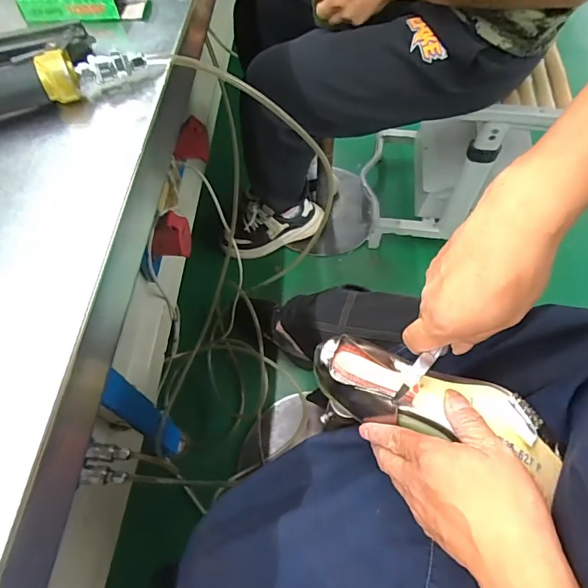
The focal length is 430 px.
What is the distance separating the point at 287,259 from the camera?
1.160 m

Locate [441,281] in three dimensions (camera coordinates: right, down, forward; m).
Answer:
(0.109, -0.009, 0.314)

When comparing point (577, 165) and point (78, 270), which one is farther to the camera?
point (78, 270)

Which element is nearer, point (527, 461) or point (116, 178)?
point (527, 461)

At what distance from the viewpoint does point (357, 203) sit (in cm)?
130.4

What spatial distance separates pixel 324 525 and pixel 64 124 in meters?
0.445

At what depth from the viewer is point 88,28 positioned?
0.485 m

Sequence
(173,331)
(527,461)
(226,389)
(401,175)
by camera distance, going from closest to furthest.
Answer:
(527,461) → (173,331) → (226,389) → (401,175)

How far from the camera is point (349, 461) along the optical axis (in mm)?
448

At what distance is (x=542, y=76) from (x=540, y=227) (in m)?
0.879

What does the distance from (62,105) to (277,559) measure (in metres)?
0.462

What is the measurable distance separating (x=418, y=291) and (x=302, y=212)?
378mm

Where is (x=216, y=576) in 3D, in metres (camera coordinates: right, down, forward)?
(-0.072, 0.265, 0.399)

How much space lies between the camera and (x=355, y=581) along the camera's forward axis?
0.364 metres

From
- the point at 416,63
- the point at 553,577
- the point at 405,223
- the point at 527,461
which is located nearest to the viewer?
the point at 553,577

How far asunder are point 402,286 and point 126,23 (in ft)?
2.868

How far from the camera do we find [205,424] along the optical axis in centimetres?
97.1

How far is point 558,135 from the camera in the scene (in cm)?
28.2

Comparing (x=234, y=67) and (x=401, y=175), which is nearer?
(x=234, y=67)

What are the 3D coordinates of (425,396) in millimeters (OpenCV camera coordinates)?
(112, 87, 363)

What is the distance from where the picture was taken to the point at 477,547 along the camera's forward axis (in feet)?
0.897

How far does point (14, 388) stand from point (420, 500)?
295 millimetres

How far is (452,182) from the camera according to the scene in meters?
1.024
